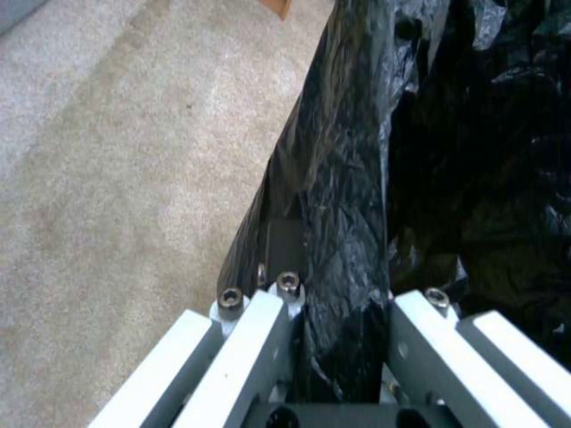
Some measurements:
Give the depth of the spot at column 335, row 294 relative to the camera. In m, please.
0.081 metres

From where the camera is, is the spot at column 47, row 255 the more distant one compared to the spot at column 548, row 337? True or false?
True

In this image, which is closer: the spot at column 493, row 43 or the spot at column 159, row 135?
The spot at column 493, row 43

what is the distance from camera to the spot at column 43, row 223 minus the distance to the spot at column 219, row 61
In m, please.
-0.296 metres

